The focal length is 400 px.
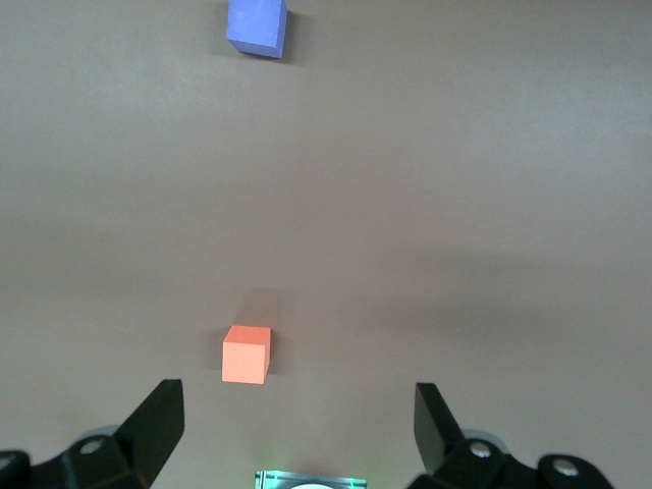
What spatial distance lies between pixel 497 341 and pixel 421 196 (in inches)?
10.60

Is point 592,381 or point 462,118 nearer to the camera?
point 462,118

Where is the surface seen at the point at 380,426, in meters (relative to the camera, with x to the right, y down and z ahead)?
(0.088, 0.305, 0.664)

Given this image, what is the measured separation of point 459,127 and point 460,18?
13.8 centimetres

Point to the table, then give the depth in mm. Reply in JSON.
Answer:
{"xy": [297, 429], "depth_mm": 664}

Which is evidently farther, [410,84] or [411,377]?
[411,377]

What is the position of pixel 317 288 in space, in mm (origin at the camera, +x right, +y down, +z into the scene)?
(-17, 65, 602)

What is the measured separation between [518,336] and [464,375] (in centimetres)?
10.6

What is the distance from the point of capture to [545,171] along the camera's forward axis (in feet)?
1.84

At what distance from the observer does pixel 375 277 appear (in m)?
0.60

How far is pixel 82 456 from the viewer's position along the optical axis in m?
0.10

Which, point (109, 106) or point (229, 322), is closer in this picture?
point (109, 106)

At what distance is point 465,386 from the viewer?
645mm

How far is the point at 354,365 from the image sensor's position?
63.4cm

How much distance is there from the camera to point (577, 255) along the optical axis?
0.59 m

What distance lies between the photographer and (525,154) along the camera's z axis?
0.56 meters

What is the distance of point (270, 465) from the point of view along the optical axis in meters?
0.68

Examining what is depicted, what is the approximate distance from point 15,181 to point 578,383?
921 millimetres
